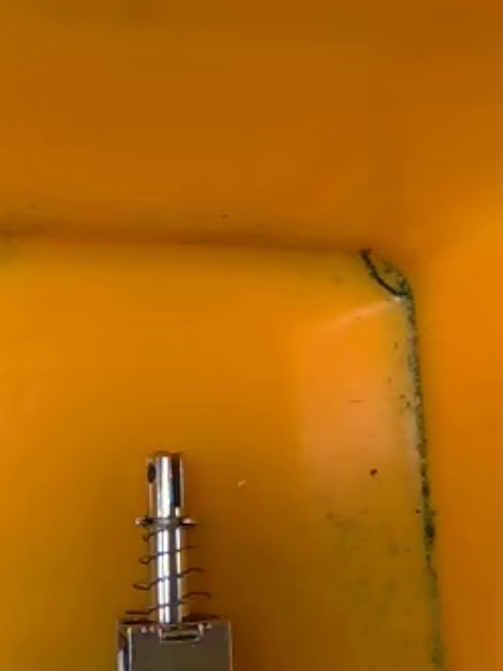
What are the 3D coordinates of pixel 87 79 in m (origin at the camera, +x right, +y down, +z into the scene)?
(-0.017, -0.026, 0.081)

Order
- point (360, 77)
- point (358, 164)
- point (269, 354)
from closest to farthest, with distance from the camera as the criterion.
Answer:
point (360, 77) < point (358, 164) < point (269, 354)

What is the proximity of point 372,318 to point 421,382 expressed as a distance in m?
0.014

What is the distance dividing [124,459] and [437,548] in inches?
2.10

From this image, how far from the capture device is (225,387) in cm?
12.5

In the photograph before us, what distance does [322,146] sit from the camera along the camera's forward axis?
10.0 cm

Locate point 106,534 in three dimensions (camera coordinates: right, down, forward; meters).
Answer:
(-0.021, 0.029, 0.113)

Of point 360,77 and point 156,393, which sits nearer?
point 360,77

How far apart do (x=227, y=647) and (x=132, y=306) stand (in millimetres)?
52

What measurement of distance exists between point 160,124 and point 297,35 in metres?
0.021

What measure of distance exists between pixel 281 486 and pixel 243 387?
17 mm

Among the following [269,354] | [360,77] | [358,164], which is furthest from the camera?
[269,354]

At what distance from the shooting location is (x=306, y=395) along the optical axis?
0.129 meters

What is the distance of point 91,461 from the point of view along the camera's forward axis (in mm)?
115

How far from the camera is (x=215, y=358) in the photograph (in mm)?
125

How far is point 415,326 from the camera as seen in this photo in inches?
5.42

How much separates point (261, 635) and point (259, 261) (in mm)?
58

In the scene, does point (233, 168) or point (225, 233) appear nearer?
point (233, 168)

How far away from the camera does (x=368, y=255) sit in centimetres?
13.7

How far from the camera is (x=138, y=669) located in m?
0.098

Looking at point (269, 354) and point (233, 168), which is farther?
point (269, 354)

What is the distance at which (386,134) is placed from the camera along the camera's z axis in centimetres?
9.8

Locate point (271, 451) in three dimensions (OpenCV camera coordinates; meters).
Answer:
(0.003, 0.018, 0.125)
